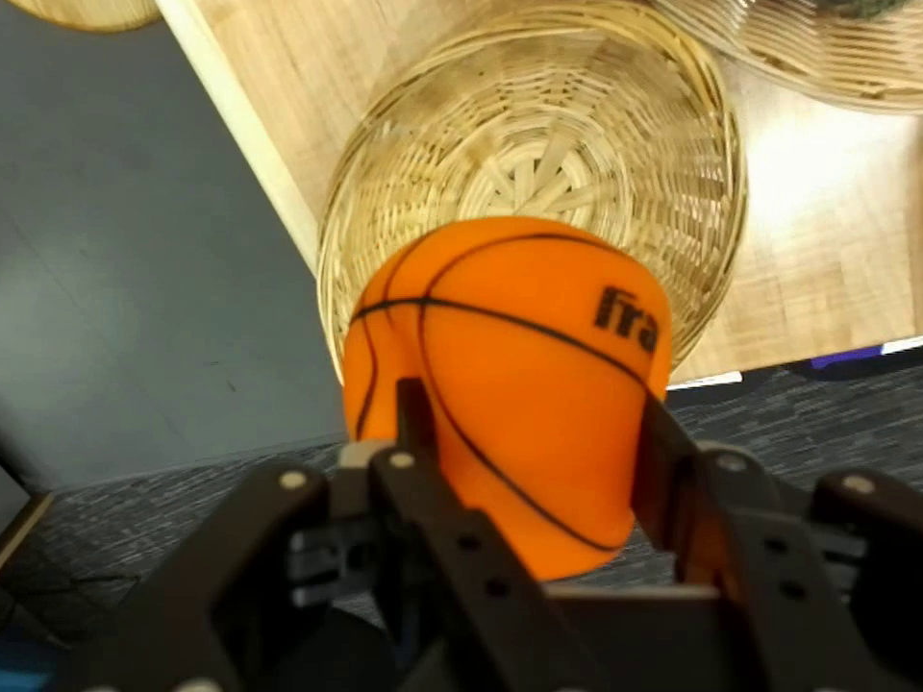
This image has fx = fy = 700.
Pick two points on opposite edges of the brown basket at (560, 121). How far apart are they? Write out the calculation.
Actual size: about 16.4 cm
Edge pixels: (331, 190), (745, 180)
Size in pixels = sqrt((745 - 331)^2 + (190 - 180)^2) = 414 px
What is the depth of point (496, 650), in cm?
7.3
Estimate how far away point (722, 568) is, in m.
0.096
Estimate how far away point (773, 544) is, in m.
0.095
